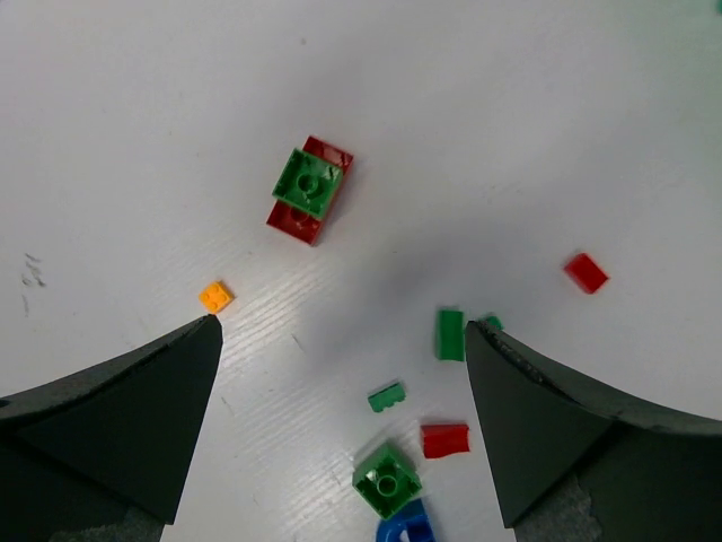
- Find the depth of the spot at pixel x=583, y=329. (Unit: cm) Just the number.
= 30.2
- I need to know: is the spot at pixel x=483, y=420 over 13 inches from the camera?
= no
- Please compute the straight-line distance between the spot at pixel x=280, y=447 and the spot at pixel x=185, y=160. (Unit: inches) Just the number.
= 8.1
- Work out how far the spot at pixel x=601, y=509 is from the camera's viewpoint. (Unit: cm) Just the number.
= 6.8
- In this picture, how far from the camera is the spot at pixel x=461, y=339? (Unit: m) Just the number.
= 0.288
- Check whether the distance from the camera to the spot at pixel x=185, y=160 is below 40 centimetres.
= yes
